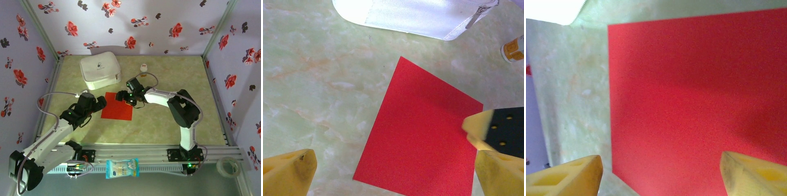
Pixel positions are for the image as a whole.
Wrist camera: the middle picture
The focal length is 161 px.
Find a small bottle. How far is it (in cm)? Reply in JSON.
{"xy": [512, 50], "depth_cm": 36.6}
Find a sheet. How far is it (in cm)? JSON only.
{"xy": [422, 135], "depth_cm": 25.3}
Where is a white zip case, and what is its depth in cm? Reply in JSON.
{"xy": [418, 16], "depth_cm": 24.5}
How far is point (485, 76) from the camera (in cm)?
34.5
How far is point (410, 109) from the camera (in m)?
0.256
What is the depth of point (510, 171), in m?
0.067
